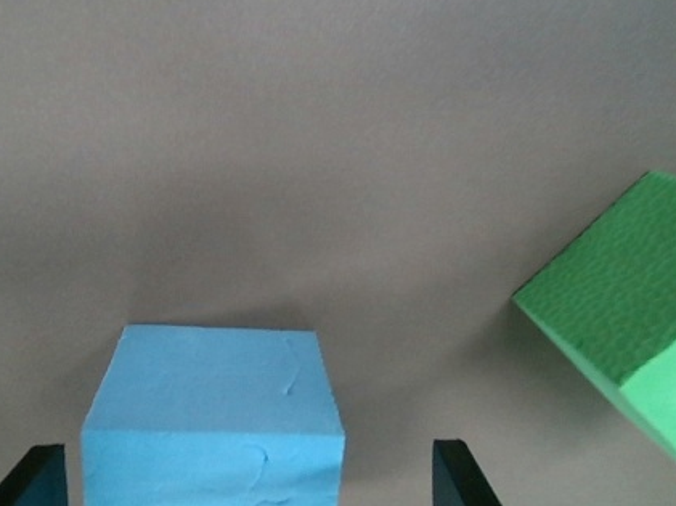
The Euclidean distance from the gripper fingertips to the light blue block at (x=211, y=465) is 0.023 metres.
